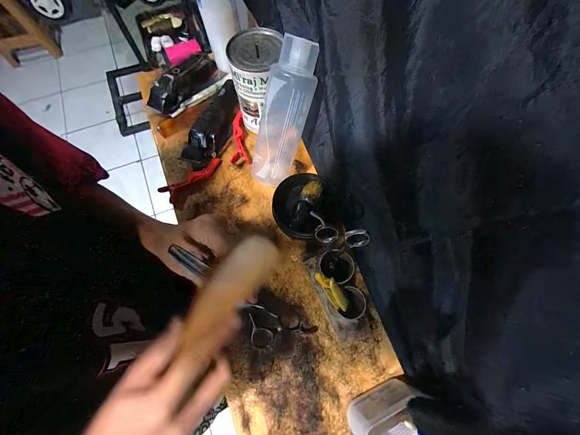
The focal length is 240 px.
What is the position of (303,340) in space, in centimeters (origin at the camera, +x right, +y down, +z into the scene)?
(1.8, 16.5, 33.0)

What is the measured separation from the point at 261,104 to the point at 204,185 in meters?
0.16

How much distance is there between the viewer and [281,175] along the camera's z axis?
0.40 meters

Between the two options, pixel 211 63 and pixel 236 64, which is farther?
pixel 211 63

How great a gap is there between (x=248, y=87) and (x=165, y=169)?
0.673 ft

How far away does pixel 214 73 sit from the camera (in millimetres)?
512

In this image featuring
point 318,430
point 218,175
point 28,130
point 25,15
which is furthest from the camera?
point 25,15

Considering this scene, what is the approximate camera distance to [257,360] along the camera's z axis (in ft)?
1.06

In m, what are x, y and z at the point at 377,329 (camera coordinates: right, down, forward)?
(0.120, 0.153, 0.336)

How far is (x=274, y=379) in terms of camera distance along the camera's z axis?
1.035ft

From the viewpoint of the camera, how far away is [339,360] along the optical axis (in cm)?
32.3

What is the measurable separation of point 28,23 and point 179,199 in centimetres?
253.8

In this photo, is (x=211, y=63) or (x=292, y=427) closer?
(x=292, y=427)

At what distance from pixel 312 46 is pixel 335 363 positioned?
393mm

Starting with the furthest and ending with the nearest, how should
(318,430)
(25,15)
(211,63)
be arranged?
(25,15)
(211,63)
(318,430)

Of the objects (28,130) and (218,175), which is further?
(218,175)

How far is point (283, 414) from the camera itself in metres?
0.30

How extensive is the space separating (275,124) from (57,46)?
2.53 m

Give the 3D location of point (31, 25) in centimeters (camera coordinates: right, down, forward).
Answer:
(-185.9, -138.0, 175.3)

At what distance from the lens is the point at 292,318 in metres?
0.34

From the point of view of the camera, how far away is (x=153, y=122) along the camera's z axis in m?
0.47

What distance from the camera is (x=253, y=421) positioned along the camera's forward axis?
30.0 centimetres

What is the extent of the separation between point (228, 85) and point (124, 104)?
1.56m
